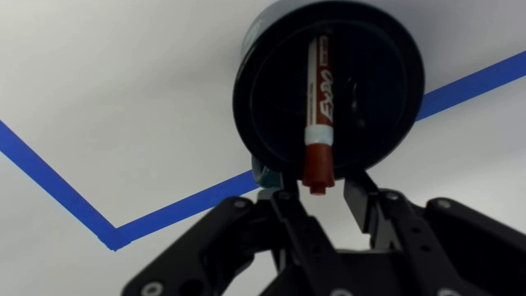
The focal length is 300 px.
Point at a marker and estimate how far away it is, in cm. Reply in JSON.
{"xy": [320, 98], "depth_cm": 18.4}
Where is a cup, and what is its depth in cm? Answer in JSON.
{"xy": [414, 82], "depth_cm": 16.2}
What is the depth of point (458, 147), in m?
0.307
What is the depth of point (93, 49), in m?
0.224
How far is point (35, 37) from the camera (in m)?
0.217
